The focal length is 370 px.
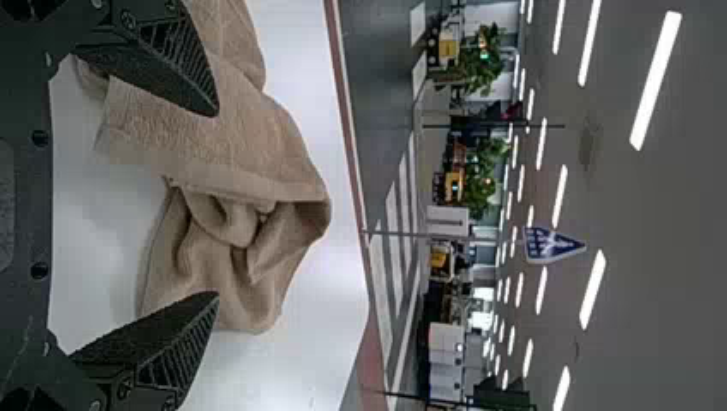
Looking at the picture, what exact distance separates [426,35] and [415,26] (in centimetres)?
136.2

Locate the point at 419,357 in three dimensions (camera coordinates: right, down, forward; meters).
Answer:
(1.312, 3.624, 8.748)

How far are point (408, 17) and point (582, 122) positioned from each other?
3.24 metres

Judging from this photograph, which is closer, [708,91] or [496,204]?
[708,91]

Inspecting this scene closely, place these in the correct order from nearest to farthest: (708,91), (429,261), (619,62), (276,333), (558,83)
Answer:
(276,333) < (708,91) < (619,62) < (558,83) < (429,261)

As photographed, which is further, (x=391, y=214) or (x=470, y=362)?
(x=470, y=362)

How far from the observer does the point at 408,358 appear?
7303mm

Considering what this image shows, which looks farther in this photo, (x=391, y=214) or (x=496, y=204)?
(x=496, y=204)

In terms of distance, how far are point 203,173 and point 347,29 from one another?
127.91 inches

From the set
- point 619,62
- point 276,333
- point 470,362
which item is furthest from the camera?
point 470,362

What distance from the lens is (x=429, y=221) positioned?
318.23 inches

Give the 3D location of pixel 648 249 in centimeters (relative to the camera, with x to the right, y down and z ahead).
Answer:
(278.7, 44.3, 359.1)

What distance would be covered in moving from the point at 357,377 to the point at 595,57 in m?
5.44

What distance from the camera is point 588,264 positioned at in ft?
17.29

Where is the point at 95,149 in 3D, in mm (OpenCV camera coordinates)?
(-165, -33, 226)

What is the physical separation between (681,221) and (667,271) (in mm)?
482

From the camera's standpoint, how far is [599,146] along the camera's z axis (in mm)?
5072

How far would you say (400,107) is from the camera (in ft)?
18.22

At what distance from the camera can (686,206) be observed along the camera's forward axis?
9.863 ft

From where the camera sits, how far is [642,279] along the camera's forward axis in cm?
370.2

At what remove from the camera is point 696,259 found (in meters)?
2.86

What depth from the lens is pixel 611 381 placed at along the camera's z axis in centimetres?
433.1

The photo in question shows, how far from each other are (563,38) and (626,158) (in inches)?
171.07
